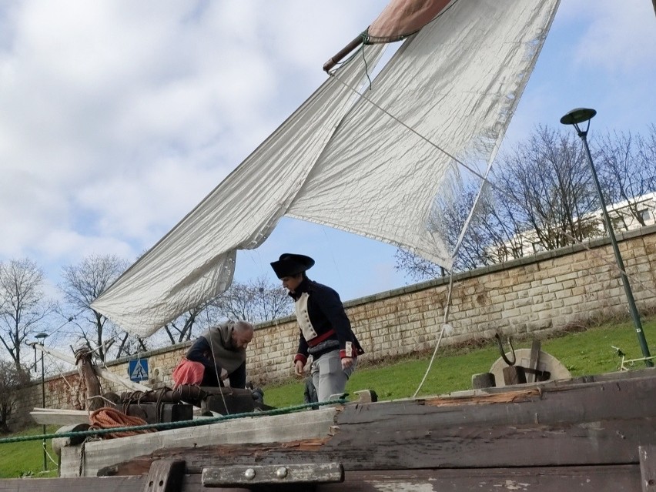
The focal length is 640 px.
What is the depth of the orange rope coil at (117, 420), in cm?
375.6
